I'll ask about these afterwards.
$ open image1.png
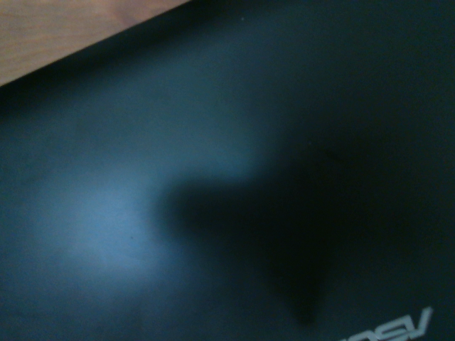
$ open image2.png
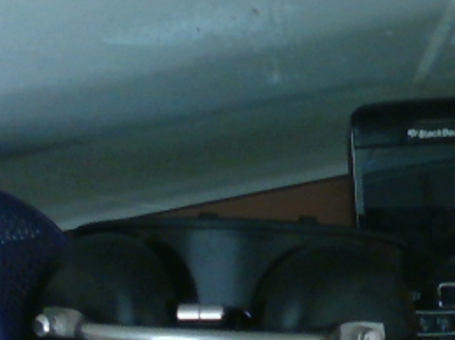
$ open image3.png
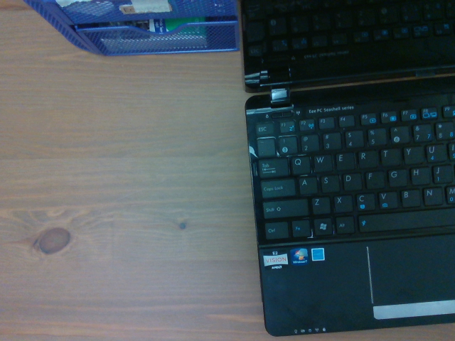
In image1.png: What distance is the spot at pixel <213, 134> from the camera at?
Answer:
The spot at pixel <213, 134> is at a depth of 186 mm.
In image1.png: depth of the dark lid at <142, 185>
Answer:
Looking through the camera, the dark lid at <142, 185> is about 189 mm away.
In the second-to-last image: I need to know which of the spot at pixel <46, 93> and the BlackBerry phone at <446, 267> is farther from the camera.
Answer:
Of the spot at pixel <46, 93> and the BlackBerry phone at <446, 267>, the one sitting further away is the BlackBerry phone at <446, 267>.
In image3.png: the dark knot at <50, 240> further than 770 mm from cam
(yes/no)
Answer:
No
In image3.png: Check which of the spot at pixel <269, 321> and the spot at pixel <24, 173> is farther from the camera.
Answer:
Comparing the spot at pixel <24, 173> and the spot at pixel <269, 321>, the more distant object is the spot at pixel <24, 173>.
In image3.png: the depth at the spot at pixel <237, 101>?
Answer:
The spot at pixel <237, 101> is at a depth of 360 mm.
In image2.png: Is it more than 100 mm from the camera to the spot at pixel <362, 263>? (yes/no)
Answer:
Yes
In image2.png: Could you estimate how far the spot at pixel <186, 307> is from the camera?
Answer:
The estimated depth of the spot at pixel <186, 307> from the camera is 249 mm.
